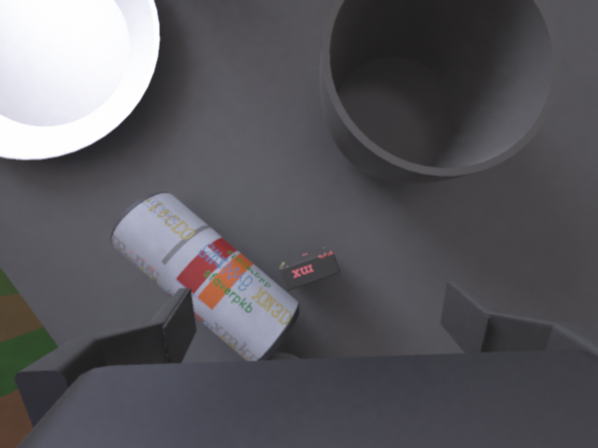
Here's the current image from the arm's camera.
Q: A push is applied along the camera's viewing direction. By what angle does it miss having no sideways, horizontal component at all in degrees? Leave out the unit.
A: 3
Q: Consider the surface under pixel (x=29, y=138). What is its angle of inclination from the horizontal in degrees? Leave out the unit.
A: 24
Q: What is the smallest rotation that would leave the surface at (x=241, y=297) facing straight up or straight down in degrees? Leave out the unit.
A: 22
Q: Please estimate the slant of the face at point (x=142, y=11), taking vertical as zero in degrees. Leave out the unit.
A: 66
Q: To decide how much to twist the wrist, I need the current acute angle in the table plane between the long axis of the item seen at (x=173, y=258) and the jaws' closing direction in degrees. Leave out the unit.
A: 41
